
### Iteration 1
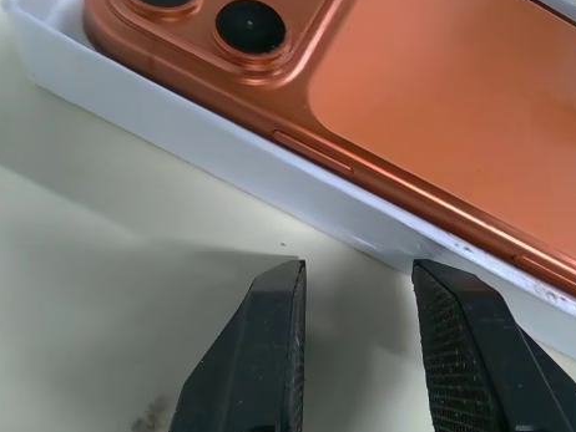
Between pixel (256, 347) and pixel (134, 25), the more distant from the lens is pixel (134, 25).
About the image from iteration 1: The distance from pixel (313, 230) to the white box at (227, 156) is 2.5 cm.

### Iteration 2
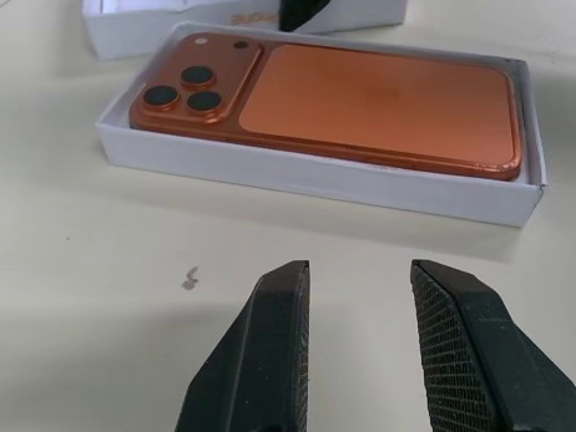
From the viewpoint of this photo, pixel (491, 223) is 18.2 cm away.
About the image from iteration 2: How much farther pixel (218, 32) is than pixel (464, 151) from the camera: 6.3 cm.
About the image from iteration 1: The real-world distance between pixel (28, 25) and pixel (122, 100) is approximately 2.1 cm.
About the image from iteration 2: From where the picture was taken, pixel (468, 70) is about 21.8 cm away.
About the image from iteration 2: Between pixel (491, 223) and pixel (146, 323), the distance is 12.8 cm.
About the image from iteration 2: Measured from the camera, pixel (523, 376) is 6.1 cm away.
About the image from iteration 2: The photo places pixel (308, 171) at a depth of 18.5 cm.
